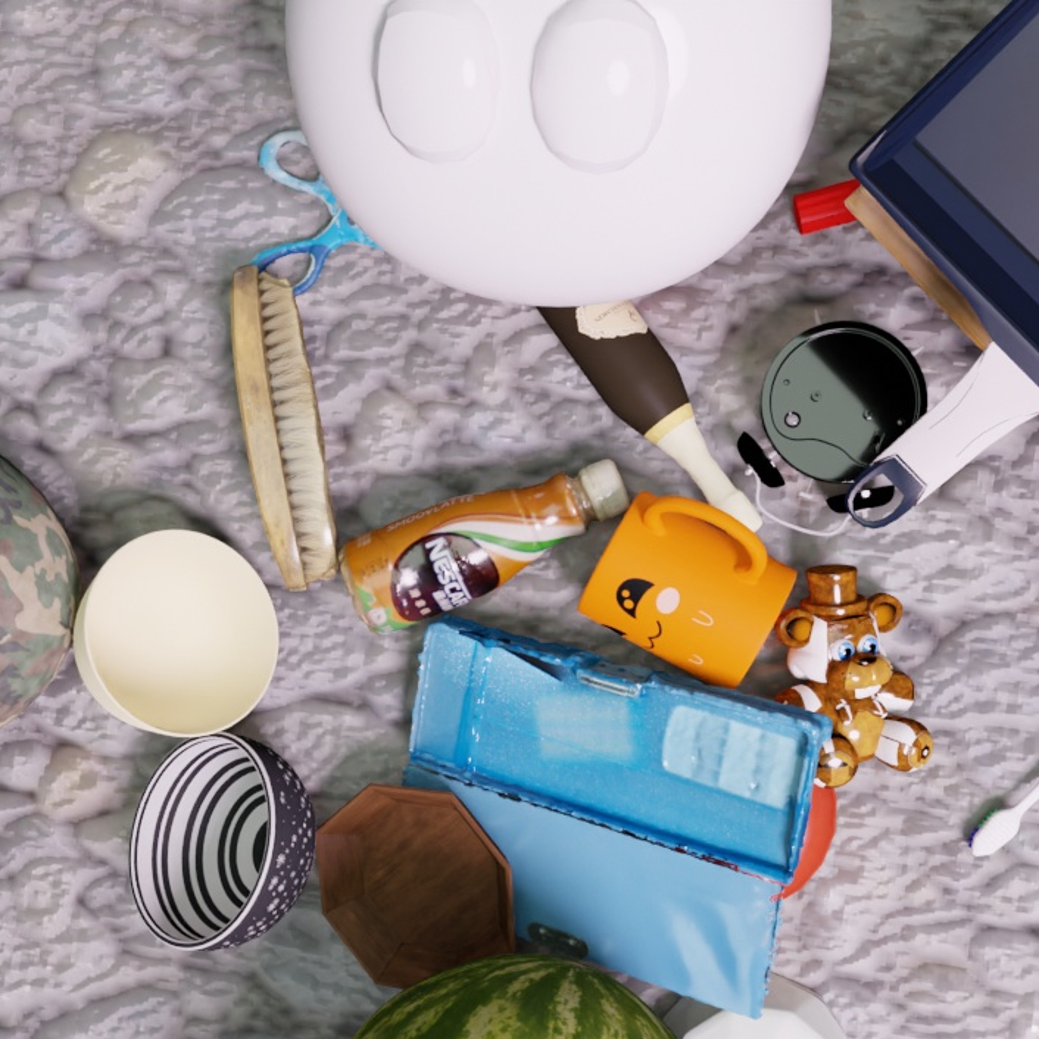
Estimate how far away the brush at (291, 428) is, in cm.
79.3
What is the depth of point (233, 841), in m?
0.744
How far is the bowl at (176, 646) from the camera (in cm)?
78.5
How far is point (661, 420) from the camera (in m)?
0.748
